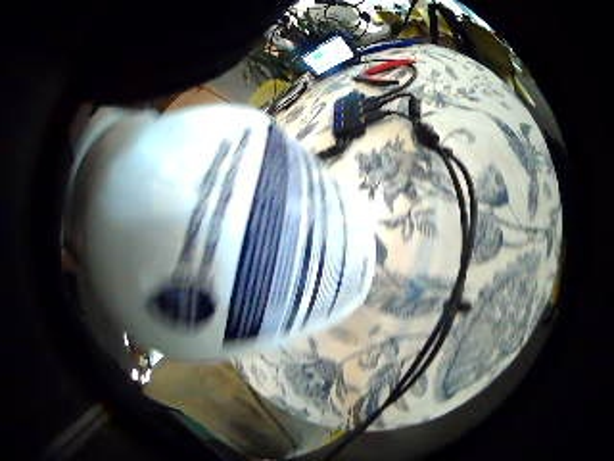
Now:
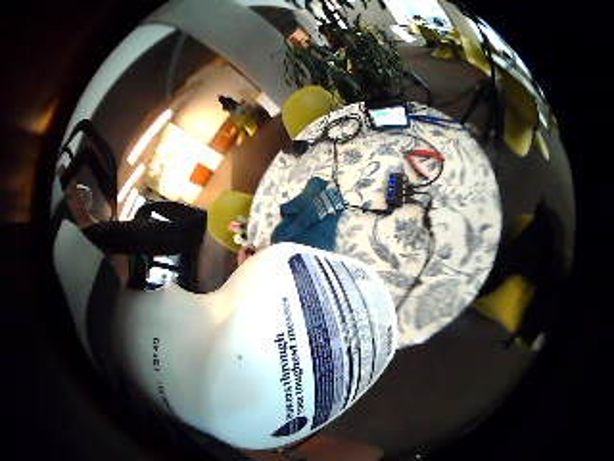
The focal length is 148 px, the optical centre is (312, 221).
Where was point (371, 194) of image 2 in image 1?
[313, 140]
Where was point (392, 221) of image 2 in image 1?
[352, 161]
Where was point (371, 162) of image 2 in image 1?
[315, 107]
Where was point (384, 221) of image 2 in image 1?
[338, 166]
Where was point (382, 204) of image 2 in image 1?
[329, 142]
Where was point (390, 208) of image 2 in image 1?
[341, 140]
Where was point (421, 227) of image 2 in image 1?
[415, 151]
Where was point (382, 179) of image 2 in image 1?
[329, 115]
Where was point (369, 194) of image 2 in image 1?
[311, 141]
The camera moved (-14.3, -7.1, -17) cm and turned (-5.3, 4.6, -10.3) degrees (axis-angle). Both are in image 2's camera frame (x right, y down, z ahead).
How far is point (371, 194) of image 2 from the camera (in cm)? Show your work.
Same point in image 1: (313, 140)
Lens distortion: too large to triangulate
Depth by eye ≈ 36.6 cm
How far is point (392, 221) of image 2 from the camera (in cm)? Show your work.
Same point in image 1: (352, 161)
Lens distortion: too large to triangulate
Depth by eye ≈ 31.6 cm
